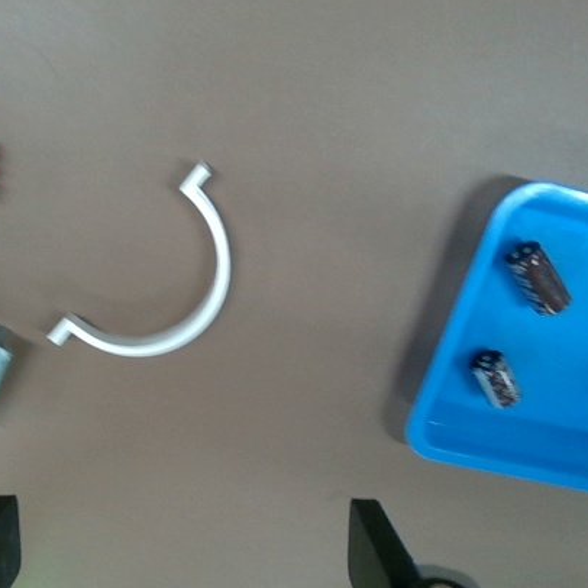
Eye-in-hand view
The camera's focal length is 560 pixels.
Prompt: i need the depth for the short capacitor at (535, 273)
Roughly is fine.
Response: 459 millimeters

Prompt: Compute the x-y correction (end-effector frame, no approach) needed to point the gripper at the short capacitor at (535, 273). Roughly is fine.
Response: 270 millimeters right and 71 millimeters up

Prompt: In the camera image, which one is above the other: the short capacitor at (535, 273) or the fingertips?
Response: the short capacitor at (535, 273)

